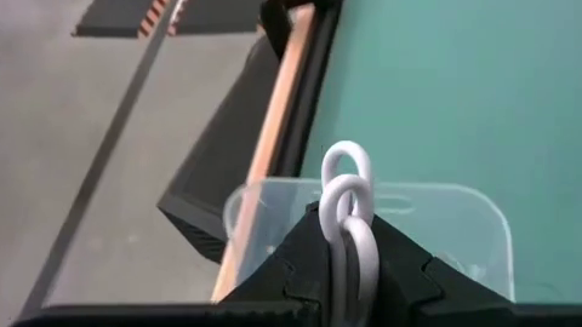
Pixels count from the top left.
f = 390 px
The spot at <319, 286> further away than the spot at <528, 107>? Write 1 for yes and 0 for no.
0
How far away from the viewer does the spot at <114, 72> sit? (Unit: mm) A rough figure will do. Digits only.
1743
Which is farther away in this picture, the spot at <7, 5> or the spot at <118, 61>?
spot at <7, 5>
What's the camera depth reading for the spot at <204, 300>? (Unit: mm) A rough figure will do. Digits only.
1172
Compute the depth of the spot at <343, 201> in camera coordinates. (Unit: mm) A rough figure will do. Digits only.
97
